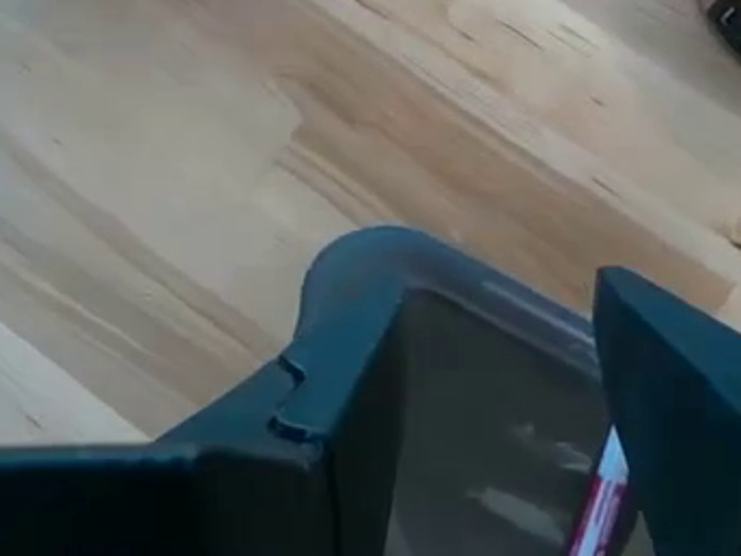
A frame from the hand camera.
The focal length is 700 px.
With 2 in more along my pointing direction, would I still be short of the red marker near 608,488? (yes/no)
yes

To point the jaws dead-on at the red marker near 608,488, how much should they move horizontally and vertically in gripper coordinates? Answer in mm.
46 mm to the right / 131 mm down

